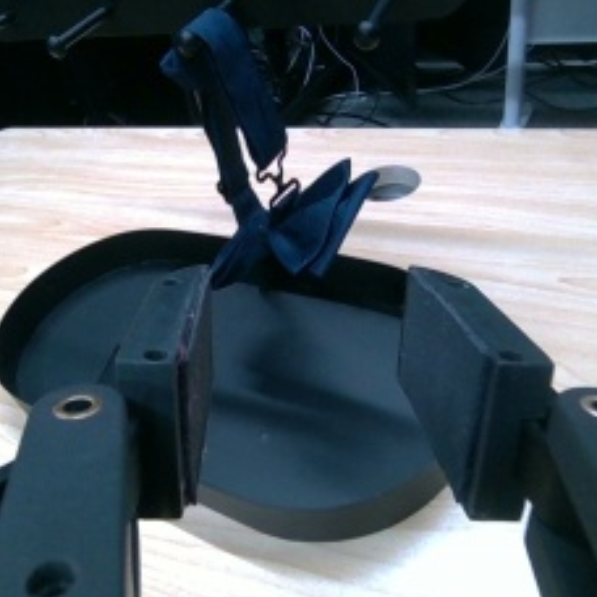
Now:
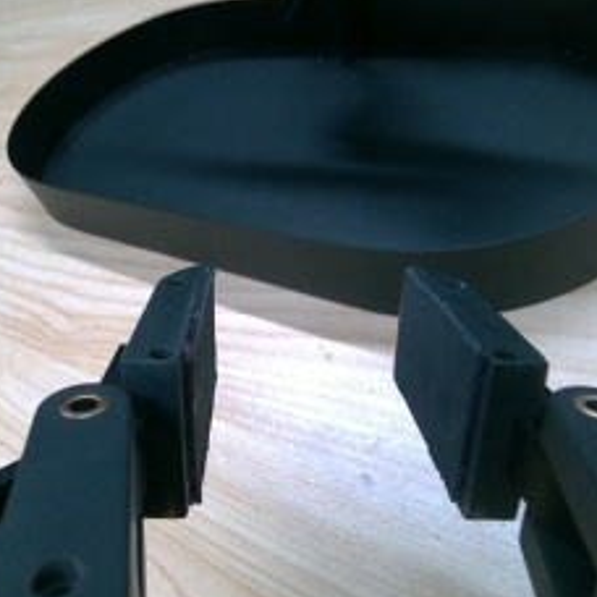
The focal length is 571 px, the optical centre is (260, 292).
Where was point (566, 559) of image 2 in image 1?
on the gripper
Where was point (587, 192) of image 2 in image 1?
[412, 443]
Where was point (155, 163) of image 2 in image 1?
[111, 370]
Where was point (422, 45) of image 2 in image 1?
[319, 288]
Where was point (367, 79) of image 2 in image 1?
[277, 311]
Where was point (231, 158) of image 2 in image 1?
hidden
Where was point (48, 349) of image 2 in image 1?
hidden
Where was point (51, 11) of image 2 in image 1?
[29, 181]
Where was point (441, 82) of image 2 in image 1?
[329, 324]
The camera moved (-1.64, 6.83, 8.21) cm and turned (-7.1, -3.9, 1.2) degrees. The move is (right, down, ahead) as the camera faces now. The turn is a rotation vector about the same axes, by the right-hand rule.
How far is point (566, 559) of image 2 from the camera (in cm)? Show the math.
Same point in image 1: it moves with the camera, so can't triangulate
Estimated depth ≈ 6.5 cm
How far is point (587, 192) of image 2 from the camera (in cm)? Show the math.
Same point in image 1: (412, 443)
Lens distortion: small
Without the rotation = (412, 443) rotated by (7.1, 3.9, -1.2) degrees = (453, 368)
Shift in y = 368 - 192 = 176 px
Pixels from centre = 368 - 292 = 76 px
Depth = (focal length × move down - pixels from centre × move ahead) / shift = (571 × 6.83 - 76 × 8.21) / 176 = (3899.93 - 623.96) / 176 = 3275.97 / 176 = 18.6 cm
